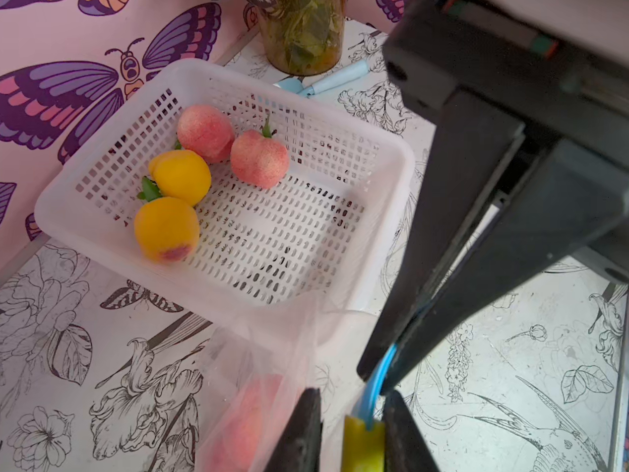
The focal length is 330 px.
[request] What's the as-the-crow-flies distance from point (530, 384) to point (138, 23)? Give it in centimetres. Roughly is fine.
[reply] 68
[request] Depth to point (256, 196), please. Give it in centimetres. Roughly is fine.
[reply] 49
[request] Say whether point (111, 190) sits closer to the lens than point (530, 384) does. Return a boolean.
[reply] False
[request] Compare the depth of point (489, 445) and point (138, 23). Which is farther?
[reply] point (138, 23)
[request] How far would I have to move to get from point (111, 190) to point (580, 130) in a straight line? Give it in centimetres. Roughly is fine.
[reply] 48
